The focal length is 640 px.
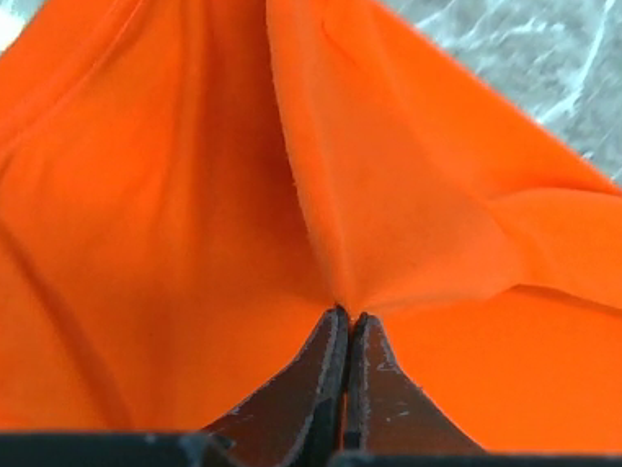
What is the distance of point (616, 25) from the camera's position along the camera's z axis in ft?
1.291

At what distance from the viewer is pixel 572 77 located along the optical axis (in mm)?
385

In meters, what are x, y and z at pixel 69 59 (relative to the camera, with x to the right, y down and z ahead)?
(-0.097, -0.071, 0.273)

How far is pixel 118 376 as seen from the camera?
29.4 centimetres

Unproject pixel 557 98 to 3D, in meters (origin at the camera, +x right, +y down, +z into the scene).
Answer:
(0.152, -0.083, 0.383)

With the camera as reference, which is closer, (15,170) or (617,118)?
(15,170)

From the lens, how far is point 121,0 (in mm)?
277

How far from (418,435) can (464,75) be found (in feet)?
0.980

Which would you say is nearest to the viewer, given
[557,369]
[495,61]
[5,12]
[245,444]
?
[245,444]

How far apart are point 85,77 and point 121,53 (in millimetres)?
18

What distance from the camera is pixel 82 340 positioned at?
0.286 metres

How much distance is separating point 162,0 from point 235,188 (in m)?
0.086

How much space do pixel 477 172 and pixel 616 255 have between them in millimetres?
104

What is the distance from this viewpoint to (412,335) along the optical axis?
357 millimetres

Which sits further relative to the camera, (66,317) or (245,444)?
(66,317)

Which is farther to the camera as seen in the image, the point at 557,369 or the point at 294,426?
the point at 557,369

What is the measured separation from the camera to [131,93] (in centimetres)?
28.4

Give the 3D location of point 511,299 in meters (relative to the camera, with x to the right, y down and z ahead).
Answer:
(0.123, 0.040, 0.380)

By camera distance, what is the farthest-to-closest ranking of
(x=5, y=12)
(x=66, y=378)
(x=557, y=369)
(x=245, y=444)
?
(x=557, y=369), (x=66, y=378), (x=5, y=12), (x=245, y=444)

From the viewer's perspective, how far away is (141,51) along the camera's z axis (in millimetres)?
283

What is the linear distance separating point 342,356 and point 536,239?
0.264 m

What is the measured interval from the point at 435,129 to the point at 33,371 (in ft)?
0.738

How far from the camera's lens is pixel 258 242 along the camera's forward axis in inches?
12.25
